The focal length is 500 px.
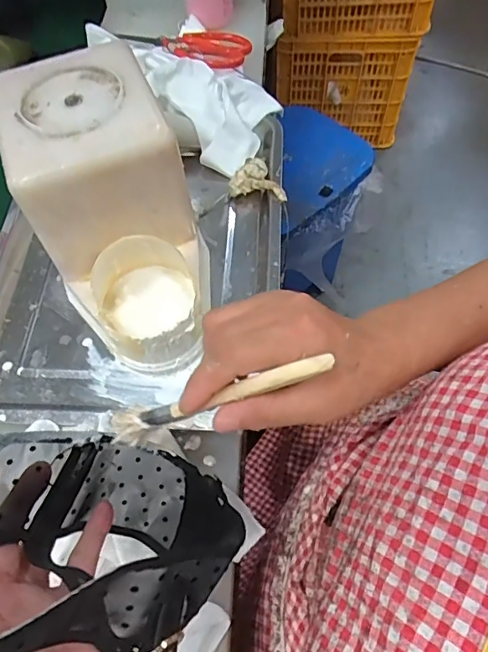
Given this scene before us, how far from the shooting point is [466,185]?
1650 millimetres

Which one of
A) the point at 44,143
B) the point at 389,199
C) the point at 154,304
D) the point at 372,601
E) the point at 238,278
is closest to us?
the point at 372,601

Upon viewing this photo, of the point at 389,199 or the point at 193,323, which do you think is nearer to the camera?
the point at 193,323

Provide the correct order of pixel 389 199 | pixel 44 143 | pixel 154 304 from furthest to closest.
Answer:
pixel 389 199 > pixel 154 304 > pixel 44 143

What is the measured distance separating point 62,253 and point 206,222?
17.1cm

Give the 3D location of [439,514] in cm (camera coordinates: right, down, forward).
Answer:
(9.2, 8.9, 23.4)

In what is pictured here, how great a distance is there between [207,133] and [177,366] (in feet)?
0.933

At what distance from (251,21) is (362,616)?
0.835m

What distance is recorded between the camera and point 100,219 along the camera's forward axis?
405 mm

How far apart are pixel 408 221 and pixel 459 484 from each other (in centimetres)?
149.8

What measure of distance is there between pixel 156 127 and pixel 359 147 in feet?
2.659

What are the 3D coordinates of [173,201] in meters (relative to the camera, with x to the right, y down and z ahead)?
(-0.060, -0.107, 0.426)

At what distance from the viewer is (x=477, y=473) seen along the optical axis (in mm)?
228

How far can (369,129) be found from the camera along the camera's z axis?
1.761m

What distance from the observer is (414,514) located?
240 mm

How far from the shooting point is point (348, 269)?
1520 mm

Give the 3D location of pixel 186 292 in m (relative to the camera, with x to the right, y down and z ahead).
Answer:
(-0.051, -0.029, 0.438)

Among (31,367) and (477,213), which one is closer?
(31,367)

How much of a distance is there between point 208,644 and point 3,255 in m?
0.406

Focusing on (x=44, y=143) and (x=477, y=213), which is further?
(x=477, y=213)

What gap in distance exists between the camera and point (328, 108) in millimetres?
1712

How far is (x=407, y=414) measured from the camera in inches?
12.26

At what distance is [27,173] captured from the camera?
36.1 centimetres
